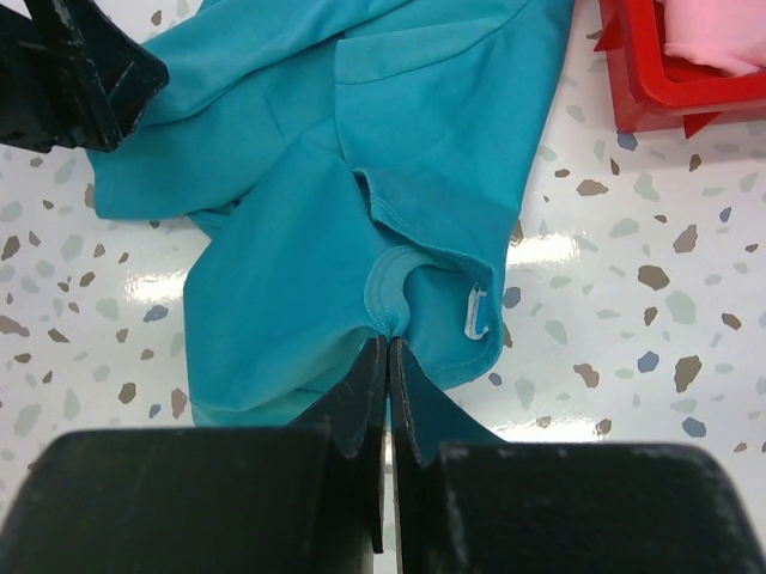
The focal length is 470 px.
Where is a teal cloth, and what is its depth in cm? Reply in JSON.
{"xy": [347, 142], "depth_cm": 31.6}
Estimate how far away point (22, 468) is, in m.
0.34
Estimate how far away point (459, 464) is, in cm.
3.2
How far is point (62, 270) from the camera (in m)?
0.35
